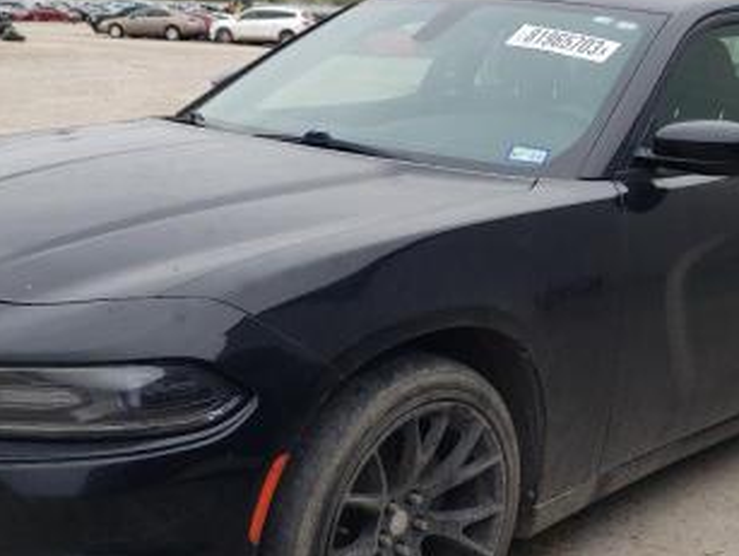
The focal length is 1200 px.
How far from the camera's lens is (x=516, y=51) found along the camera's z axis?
11.3ft

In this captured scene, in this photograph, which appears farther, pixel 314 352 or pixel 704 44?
pixel 704 44

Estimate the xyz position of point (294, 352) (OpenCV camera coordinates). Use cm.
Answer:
(-14, 14, 227)

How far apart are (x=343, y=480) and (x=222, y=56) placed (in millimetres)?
32632

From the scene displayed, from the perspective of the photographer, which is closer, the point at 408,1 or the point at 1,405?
the point at 1,405

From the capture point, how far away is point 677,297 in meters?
3.14

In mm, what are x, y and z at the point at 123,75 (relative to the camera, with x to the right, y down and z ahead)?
(-4540, -3727, 22561)

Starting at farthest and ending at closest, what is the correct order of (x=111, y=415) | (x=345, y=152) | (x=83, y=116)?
(x=83, y=116) → (x=345, y=152) → (x=111, y=415)

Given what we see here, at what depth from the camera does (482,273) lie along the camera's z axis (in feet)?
8.64

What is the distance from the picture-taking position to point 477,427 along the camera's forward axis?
2718 mm

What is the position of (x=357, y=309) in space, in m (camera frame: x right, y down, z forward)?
(-0.02, 0.06, 2.38)

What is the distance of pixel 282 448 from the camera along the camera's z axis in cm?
228

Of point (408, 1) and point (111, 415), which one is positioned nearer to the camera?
point (111, 415)

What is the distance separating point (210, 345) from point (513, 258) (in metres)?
0.82

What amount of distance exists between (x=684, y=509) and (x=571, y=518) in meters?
0.38

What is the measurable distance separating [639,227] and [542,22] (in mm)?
818

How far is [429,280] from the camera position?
8.28 feet

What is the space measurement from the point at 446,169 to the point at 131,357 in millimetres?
1172

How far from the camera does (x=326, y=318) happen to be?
7.65 ft

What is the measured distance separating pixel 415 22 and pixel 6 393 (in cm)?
210

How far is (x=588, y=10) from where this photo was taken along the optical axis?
11.6ft

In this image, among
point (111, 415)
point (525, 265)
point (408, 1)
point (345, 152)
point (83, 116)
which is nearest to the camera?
point (111, 415)

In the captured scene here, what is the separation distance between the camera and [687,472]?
12.9ft
